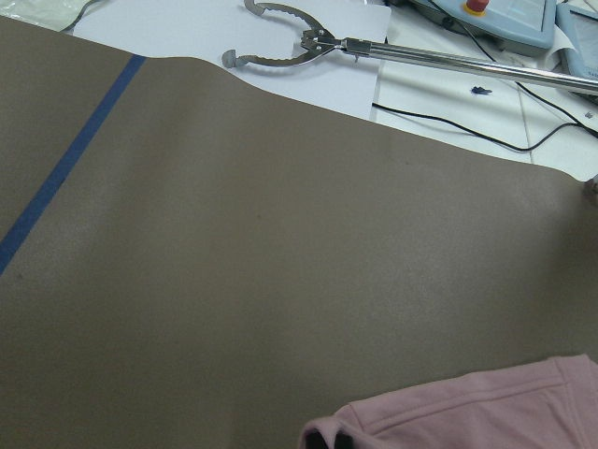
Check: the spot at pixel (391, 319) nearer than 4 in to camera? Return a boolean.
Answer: false
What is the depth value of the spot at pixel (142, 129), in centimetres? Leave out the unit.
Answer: 29.2
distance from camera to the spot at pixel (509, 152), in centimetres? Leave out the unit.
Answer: 52.6
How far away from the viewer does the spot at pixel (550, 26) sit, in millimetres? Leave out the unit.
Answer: 617
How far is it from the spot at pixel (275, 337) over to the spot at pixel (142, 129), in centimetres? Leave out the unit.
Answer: 16.6
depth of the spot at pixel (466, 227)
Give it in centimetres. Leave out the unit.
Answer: 30.1
